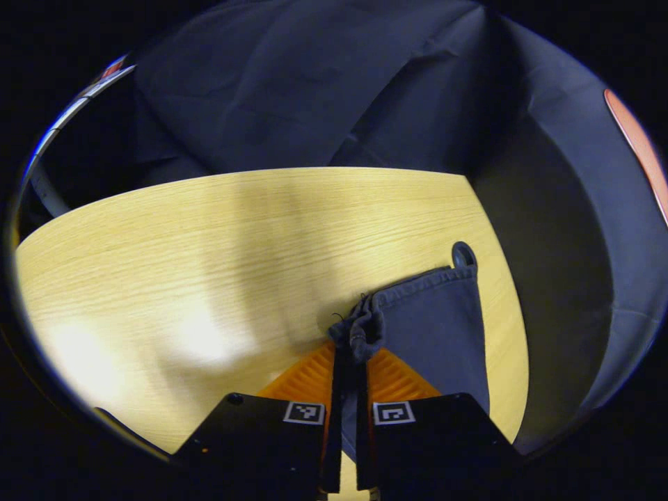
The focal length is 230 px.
**What's the z-distance of the point at (455, 124) from the camera?**
~29.4 centimeters

**For this image, is the point at (358, 264) less than 40 centimeters away from the camera? Yes or no?**
yes

**For this photo, is the point at (205, 318) or the point at (195, 151) closer to the camera?**
the point at (205, 318)

